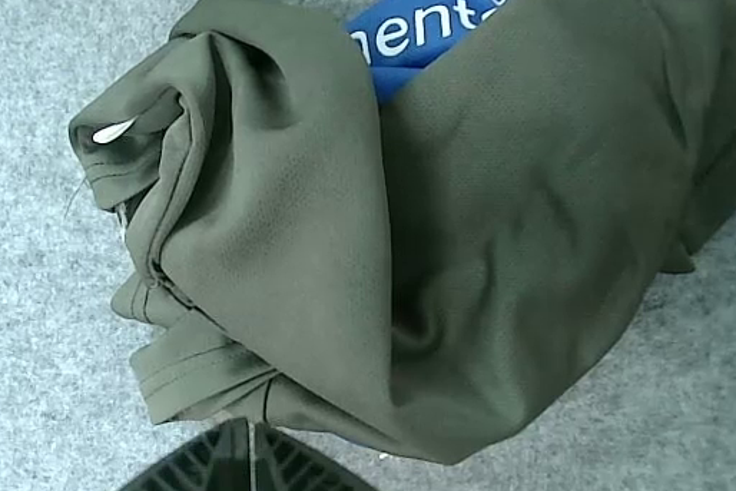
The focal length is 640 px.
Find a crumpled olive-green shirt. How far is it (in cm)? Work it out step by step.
Location: (446, 241)
Edges: (123, 224), (723, 224)
Size in the image = 723 - 123 = 600 px
Physical size ≈ 20.8 cm
Depth = focal length * physical size / size in the image = 640 * 20.8 / 600 = 22.2 cm
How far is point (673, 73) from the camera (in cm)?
19.0
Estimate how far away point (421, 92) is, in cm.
20.9
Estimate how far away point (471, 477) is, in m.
0.26
